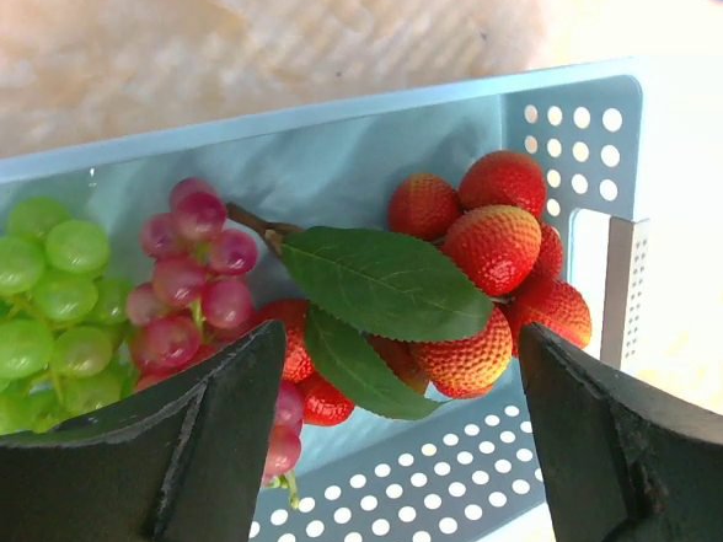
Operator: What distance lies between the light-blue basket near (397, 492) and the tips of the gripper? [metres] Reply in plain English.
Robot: From the end effector fingertips to the light-blue basket near (397, 492) it is 0.144 metres.
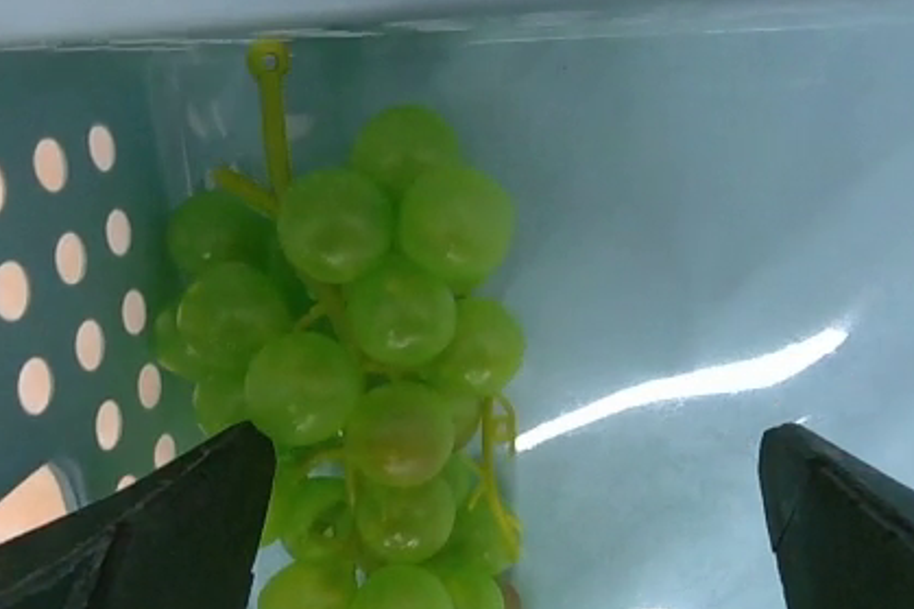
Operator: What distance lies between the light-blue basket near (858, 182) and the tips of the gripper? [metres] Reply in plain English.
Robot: From the end effector fingertips to the light-blue basket near (858, 182) it is 0.084 metres.
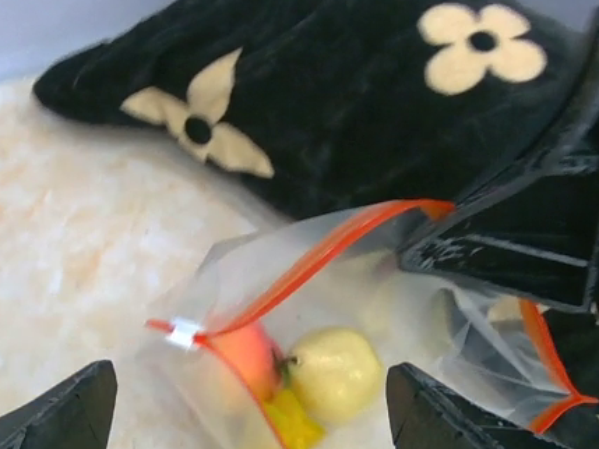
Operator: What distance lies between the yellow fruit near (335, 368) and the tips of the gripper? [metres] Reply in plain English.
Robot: From the end effector fingertips to the yellow fruit near (335, 368) it is 0.245 metres.
